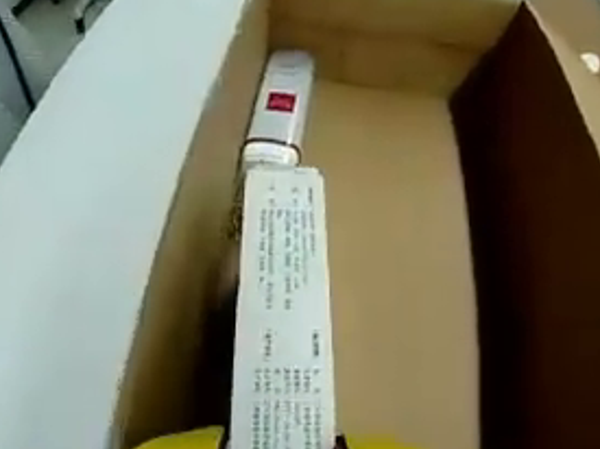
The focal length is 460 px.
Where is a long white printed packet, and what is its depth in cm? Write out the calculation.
Pixel: (282, 334)
Edge pixels: (236, 349), (330, 349)
Size in the image = 330 − 236 = 94 px
Real size ≈ 2.5 cm
Depth = focal length × real size ÷ size in the image = 460 × 2.5 ÷ 94 = 12.2 cm
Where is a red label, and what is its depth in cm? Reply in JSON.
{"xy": [282, 105], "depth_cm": 24.0}
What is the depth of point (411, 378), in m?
0.191
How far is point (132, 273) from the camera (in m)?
0.217
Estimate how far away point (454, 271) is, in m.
0.221
